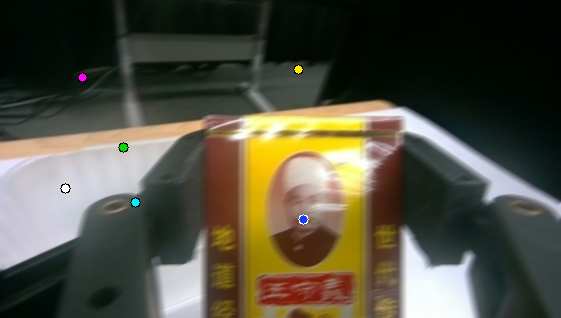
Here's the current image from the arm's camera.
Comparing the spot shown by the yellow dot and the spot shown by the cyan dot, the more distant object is the spot shown by the yellow dot.
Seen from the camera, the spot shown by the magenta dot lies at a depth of 1904 mm.
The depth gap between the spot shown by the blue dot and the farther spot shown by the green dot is 125 mm.
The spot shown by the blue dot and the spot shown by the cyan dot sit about 49 mm from each other.
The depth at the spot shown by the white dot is 210 mm.
